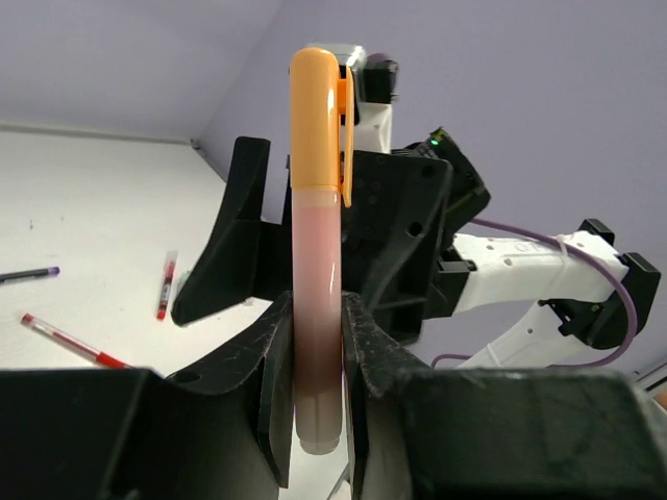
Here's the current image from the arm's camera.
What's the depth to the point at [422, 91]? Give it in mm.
About 784 mm.
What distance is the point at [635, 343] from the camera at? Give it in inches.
28.3 in from the camera.
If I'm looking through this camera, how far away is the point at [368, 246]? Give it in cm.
Somewhere near 24.6 cm.
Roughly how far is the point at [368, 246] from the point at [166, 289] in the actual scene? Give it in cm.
Roughly 42.7 cm in a straight line.
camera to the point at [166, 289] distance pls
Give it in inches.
22.8 in from the camera.
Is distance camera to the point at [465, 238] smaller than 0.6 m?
yes
